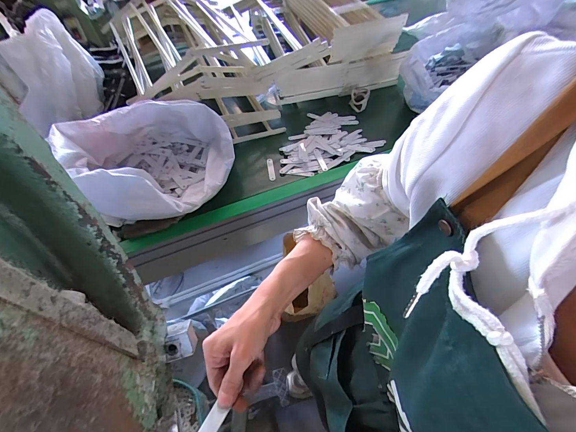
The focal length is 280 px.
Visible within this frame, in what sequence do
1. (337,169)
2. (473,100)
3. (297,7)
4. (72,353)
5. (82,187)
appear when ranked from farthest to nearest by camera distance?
1. (297,7)
2. (337,169)
3. (82,187)
4. (473,100)
5. (72,353)

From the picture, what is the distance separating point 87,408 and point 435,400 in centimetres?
20.9

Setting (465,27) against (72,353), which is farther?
(465,27)

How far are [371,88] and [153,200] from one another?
84.1 centimetres

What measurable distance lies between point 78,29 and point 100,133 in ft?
4.381

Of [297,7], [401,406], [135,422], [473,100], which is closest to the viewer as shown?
[135,422]

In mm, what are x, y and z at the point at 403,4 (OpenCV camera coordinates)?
(651, -1193, 1605)

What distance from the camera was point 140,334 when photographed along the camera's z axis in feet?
0.626

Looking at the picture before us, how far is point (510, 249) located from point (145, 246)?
0.708m

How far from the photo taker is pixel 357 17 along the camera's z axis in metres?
0.919

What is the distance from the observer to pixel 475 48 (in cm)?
87.2

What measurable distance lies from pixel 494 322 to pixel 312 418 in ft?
4.055

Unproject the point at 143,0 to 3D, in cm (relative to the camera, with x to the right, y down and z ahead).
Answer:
(-59.8, -89.0, 117.8)

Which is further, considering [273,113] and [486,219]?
[273,113]

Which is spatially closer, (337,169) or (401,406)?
(401,406)

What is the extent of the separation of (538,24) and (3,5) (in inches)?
88.48

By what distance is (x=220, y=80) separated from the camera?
83.8 centimetres

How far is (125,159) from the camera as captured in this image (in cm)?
77.6

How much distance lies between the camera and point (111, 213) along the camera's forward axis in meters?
0.575

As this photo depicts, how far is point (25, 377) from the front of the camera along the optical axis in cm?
8.7

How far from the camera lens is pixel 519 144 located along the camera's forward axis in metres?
0.167

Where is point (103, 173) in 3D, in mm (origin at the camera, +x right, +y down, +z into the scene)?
(-353, -81, 545)

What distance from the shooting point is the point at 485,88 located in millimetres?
181
